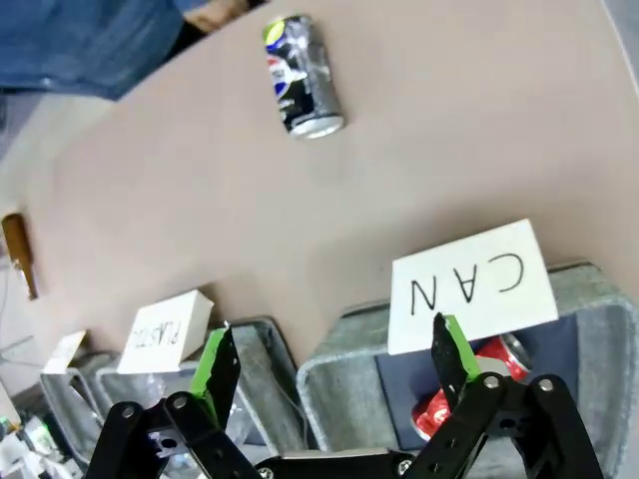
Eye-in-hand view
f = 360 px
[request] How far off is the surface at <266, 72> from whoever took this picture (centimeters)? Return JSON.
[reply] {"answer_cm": 34.7}
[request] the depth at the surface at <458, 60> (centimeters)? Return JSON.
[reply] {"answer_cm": 27.2}
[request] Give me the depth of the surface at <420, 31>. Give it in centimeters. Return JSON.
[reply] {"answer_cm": 27.8}
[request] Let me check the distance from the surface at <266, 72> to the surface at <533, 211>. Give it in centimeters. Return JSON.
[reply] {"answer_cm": 29.3}
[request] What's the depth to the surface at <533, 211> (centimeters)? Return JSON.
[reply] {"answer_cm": 27.3}
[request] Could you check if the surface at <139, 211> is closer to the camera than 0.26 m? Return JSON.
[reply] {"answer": false}
